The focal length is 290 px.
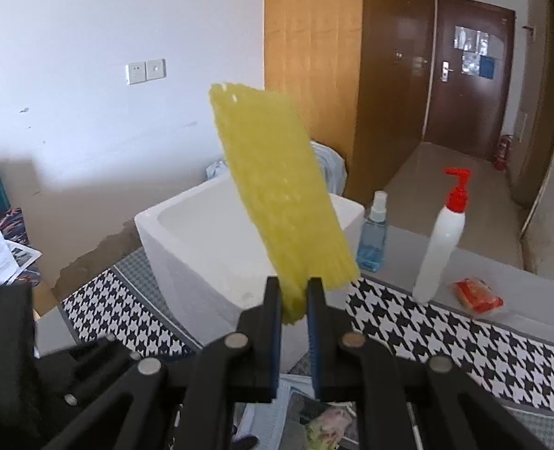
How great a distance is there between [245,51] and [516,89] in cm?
320.2

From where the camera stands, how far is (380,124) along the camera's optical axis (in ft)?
5.467

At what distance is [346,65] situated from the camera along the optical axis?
1197 millimetres

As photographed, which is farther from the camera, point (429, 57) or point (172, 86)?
point (429, 57)

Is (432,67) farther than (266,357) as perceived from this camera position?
Yes

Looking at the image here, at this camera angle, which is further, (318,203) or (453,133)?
(453,133)

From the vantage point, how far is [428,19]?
213.1 cm

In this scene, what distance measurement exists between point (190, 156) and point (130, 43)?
627mm

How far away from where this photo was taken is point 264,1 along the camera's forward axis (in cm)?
123.2

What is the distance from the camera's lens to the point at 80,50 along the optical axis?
69.5 centimetres

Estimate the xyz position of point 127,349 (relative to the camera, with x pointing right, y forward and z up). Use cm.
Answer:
(-11.3, 17.8, -9.4)

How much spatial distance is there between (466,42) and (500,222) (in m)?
2.276

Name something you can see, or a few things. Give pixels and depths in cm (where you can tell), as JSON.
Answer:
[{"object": "white foam box", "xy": [200, 249]}, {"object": "blue spray bottle", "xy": [372, 235], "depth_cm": 40.6}, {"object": "white pump bottle", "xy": [444, 235], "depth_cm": 30.6}, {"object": "red packet", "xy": [477, 298], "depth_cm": 33.2}, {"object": "yellow foam net sleeve", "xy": [279, 193]}]

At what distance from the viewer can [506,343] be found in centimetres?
27.9

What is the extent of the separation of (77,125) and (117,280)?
0.772m

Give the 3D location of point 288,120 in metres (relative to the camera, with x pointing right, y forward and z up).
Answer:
(0.005, 0.131, 0.050)

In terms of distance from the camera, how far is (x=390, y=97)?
1688 mm

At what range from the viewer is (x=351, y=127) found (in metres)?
1.355
